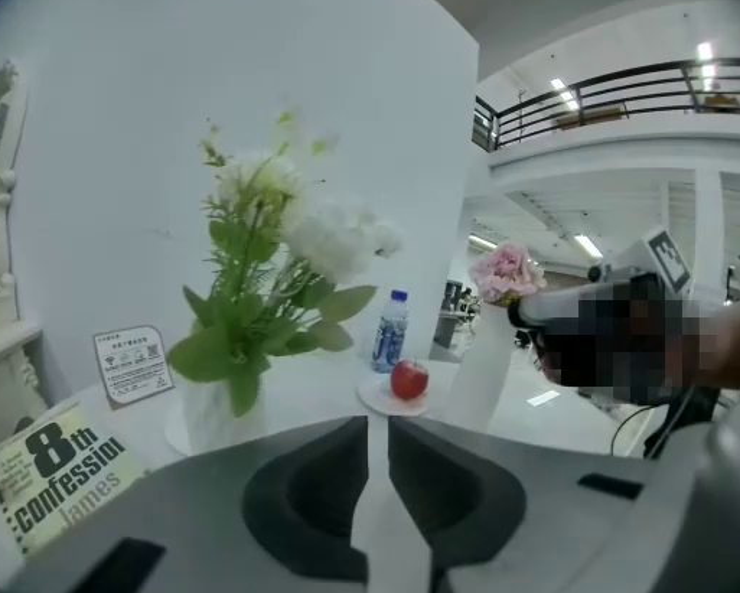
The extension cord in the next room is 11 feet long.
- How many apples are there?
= There is one apple.
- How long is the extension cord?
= 11 feet
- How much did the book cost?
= I can't tell the book's price from the photo.
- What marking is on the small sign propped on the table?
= Printed text and a QR code
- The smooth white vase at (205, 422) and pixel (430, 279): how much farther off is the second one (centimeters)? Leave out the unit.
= 54.5
